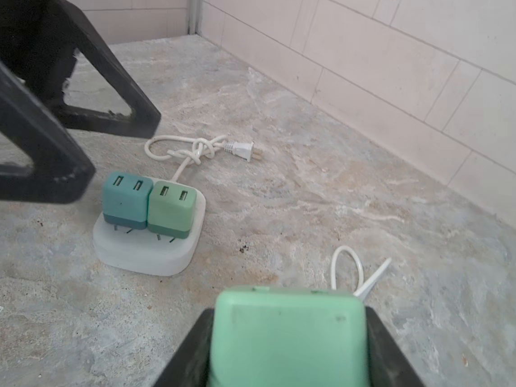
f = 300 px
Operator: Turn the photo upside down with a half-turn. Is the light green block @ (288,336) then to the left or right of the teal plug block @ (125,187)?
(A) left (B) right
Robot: A
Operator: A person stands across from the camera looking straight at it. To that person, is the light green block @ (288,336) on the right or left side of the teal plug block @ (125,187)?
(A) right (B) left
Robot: B
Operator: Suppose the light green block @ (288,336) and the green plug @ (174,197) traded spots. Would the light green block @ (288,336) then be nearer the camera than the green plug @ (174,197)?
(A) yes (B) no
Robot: B
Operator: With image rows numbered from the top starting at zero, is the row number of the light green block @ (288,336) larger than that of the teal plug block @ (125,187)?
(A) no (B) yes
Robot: B
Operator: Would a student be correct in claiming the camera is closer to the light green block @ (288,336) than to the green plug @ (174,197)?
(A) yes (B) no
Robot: A
